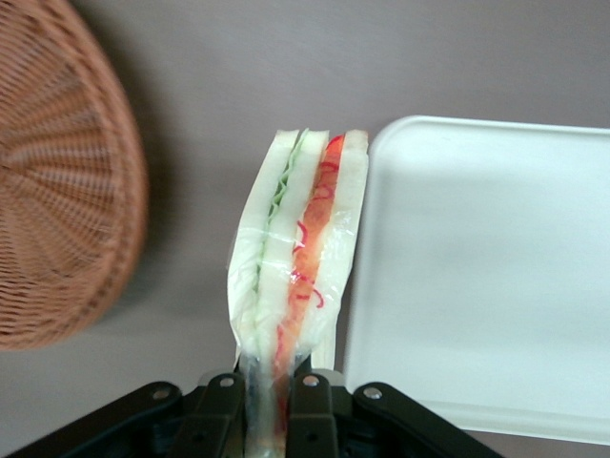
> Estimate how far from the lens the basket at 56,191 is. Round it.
28 cm.
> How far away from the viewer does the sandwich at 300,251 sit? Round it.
14 cm.
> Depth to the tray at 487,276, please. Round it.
29 cm.
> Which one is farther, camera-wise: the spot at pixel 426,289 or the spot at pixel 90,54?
The spot at pixel 426,289.
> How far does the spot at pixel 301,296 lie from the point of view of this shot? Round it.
13 cm.
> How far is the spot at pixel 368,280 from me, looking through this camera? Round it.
30 cm.
